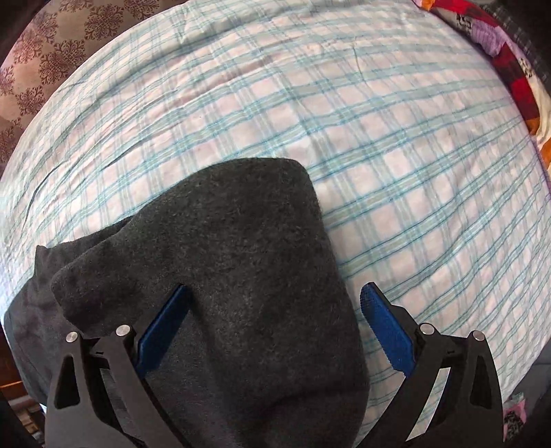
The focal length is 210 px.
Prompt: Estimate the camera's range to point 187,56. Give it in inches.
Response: approximately 6.7 in

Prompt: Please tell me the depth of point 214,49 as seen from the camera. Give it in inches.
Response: approximately 6.6 in

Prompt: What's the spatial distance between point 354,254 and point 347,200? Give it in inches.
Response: approximately 1.5 in

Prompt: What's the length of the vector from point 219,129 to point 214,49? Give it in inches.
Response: approximately 4.7 in

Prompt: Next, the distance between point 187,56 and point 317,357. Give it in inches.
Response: approximately 11.7 in

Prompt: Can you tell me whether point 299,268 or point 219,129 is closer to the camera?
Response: point 299,268

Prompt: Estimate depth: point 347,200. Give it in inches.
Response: approximately 5.6 in

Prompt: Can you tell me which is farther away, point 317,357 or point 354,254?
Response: point 354,254

